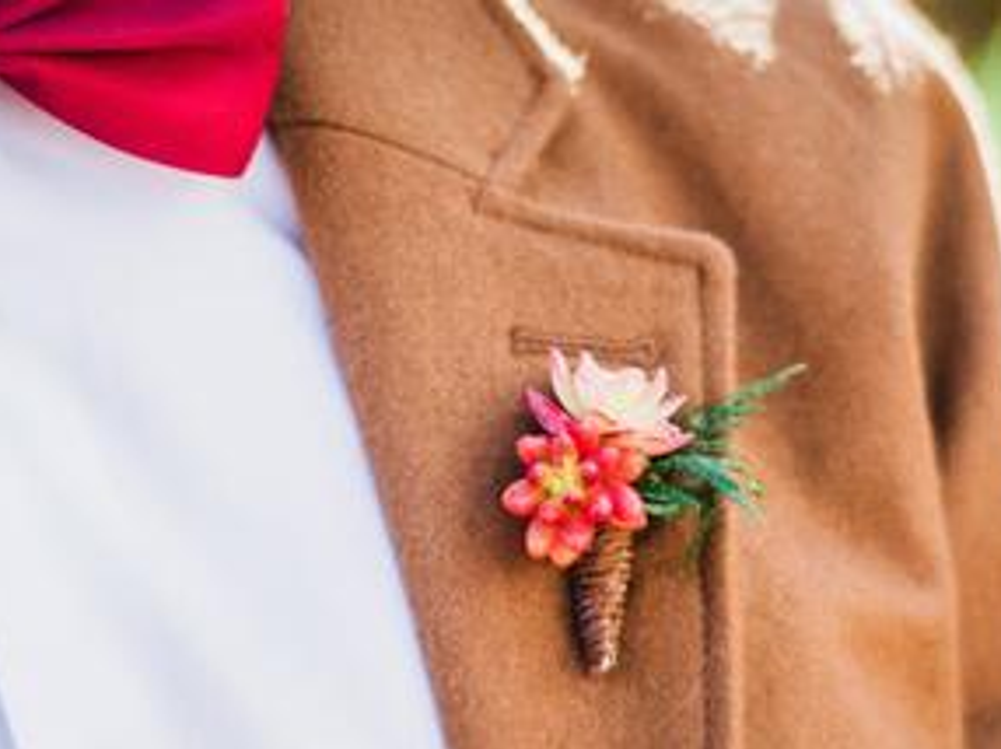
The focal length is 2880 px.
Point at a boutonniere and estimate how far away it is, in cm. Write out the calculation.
Position in the image: (624, 481)
Edges: (575, 628), (792, 365)
Apparent size = √((792 − 575)² + (628 − 365)²) = 341 px
Physical size ≈ 6.3 cm
Depth = focal length × physical size / apparent size = 2880 × 6.3 / 341 = 53.2 cm
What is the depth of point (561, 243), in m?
0.556
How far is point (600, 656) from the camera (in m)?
0.534
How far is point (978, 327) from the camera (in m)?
0.597
